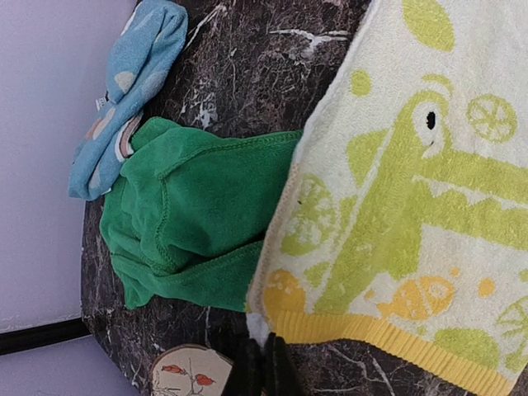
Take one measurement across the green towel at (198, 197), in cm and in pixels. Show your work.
Real size ≈ 13.4 cm
Opposite edges: (189, 300), (205, 131)
Size in pixels = √((205 − 189)² + (300 − 131)²) = 170 px
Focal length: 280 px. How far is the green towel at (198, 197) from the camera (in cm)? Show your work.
Distance from the camera = focal length × real size ÷ size in pixels = 280 × 13.4 ÷ 170 = 22.1 cm
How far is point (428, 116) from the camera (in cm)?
13.9
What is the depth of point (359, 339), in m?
0.16
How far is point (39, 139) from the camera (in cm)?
33.2
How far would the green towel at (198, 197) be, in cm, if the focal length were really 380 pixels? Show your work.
Distance from the camera = focal length × real size ÷ size in pixels = 380 × 13.4 ÷ 170 = 30.0 cm
